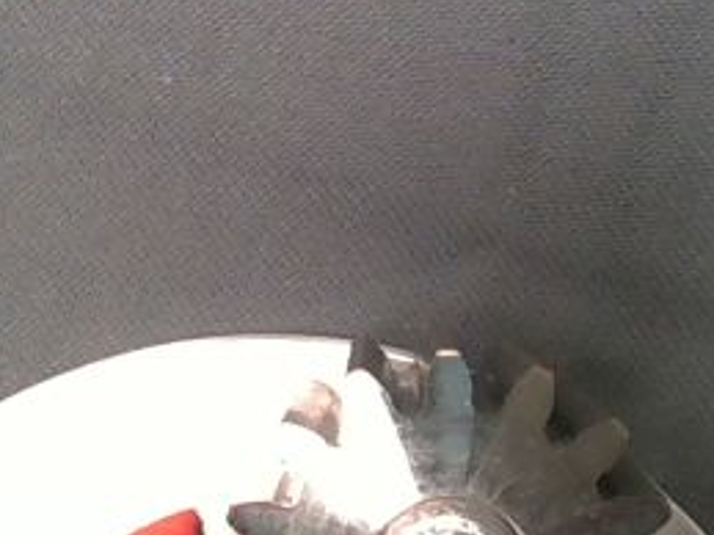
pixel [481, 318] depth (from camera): 134 mm
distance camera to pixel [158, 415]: 129 mm
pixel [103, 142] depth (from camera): 133 mm
